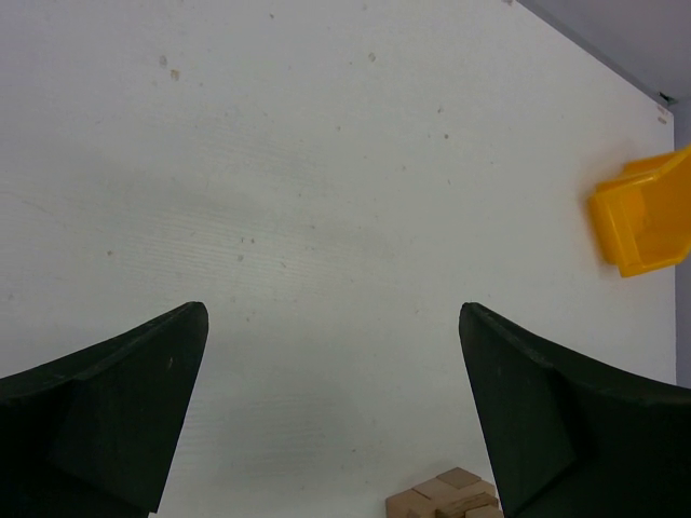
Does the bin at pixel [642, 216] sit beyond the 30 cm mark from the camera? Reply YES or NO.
YES
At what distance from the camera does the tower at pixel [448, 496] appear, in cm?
35.8
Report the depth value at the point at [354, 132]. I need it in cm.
37.4
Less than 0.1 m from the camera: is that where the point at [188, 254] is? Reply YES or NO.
NO
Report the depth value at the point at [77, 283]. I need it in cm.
25.7
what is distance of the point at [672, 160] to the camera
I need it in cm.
54.4
